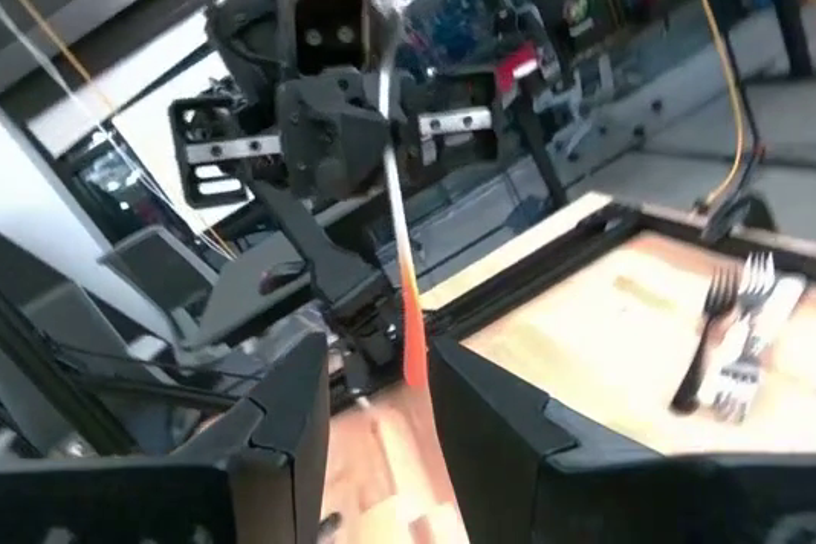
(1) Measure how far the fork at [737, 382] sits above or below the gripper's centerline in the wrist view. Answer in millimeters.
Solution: In the tool frame, the up-or-down offset from the tool line to the fork at [737, 382] is 156 mm down.
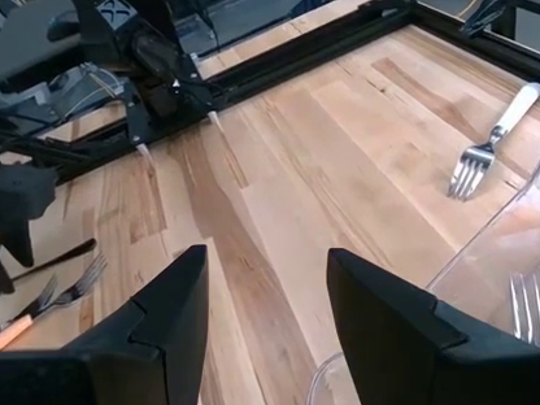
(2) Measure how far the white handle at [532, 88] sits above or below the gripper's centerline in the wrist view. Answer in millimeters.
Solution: In the tool frame, the up-or-down offset from the tool line to the white handle at [532, 88] is 5 mm up.
